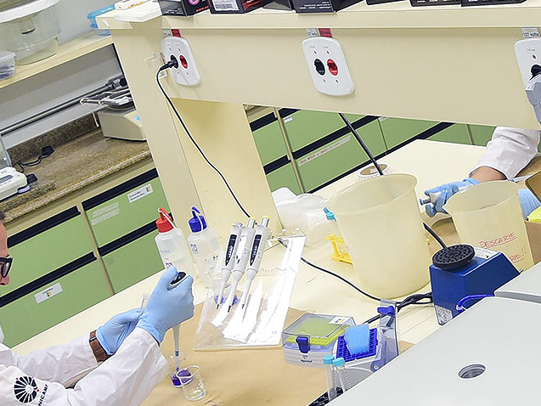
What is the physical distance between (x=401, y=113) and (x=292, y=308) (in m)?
0.57

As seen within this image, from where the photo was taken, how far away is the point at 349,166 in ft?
14.6

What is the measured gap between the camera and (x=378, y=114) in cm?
174

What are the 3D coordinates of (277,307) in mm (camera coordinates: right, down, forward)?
(14, 225, 2010)

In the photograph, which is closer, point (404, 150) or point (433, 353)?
point (433, 353)

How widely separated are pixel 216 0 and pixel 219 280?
0.61 metres

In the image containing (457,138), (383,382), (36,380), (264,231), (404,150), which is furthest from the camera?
(457,138)

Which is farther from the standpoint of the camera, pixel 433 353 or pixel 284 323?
pixel 284 323

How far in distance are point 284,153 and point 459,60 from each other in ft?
8.83

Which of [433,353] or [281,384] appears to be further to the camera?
[281,384]

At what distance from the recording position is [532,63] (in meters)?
1.39

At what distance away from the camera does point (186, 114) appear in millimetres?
2371

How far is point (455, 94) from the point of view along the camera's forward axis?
1548mm

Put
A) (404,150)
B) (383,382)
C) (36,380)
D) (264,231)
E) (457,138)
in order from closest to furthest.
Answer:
1. (383,382)
2. (36,380)
3. (264,231)
4. (404,150)
5. (457,138)

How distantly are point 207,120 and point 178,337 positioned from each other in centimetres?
62

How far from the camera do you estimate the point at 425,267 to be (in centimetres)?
197

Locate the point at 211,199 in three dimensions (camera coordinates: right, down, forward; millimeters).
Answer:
(-155, -10, 2439)

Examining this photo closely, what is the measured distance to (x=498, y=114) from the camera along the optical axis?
1500 mm

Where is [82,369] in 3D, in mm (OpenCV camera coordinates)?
(-415, 370, 2040)

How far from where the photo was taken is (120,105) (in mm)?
3915

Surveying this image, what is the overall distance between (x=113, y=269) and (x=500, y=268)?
2.42 metres

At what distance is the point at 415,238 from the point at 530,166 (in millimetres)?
896

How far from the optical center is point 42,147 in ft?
13.5
